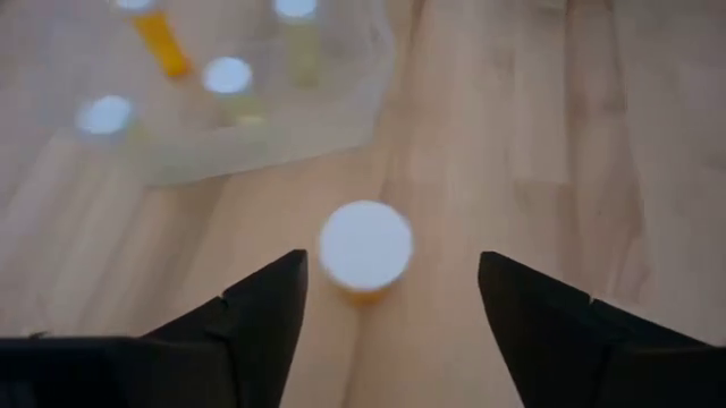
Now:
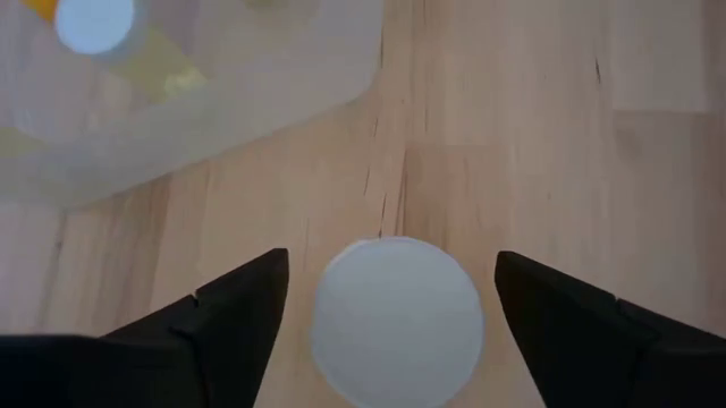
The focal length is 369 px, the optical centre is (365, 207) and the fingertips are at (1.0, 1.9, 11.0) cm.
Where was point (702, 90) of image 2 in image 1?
[565, 171]
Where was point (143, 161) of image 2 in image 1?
[213, 164]
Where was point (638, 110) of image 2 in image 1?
[527, 176]
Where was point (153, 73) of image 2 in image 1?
[243, 109]
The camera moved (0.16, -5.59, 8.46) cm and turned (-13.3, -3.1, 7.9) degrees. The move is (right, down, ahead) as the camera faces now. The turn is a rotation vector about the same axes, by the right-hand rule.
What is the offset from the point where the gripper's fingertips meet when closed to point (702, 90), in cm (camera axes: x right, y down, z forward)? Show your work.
In image 1: (565, 171)
Lens distortion: small
Corrected for the turn = (565, 171) rotated by (13.3, 3.1, -7.9) degrees = (591, 46)
Disparity in x = 591 - 702 = -111 px
Pixels from centre = 591 - 365 = 226 px
Depth = (focal length * move right - pixels from centre * move ahead) / disparity = (369 * 0.16 - 226 * 8.46) / (-111) = (59.04 - 1911.96) / (-111) = -1852.92 / (-111) = 16.7 cm
Right of the camera ~ 15.5 cm
Down from the camera ~ -5.4 cm
Offset = (right, down, depth) - fingertips = (15.5, -5.4, 16.7) - (1.0, 1.9, 11.0) = (14.5, -7.3, 5.7) cm
Between the fingers? no
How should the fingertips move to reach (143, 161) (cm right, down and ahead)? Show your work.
In image 1: (213, 164)
Lens distortion: small
Corrected for the turn = (213, 164) rotated by (13.3, 3.1, -7.9) degrees = (219, 96)
Disparity in x = 219 - 143 = 76 px
Pixels from centre = 219 - 365 = -146 px
Depth = (focal length * move right - pixels from centre * move ahead) / disparity = (369 * 0.16 - (-146) * 8.46) / 76 = (59.04 - (-1235.16)) / 76 = 1294.2 / 76 = 17.0 cm
Right of the camera = (x - centre x) * depth / focal length = (143 - 365) * 17.0 / 369 = -10.2 cm
Down from the camera = (y - centre y) * depth / focal length = (161 - 207) * 17.0 / 369 = -2.1 cm
Offset = (right, down, depth) - fingertips = (-10.2, -2.1, 17.0) - (1.0, 1.9, 11.0) = (-11.2, -4.0, 6.0) cm
Between the fingers? no
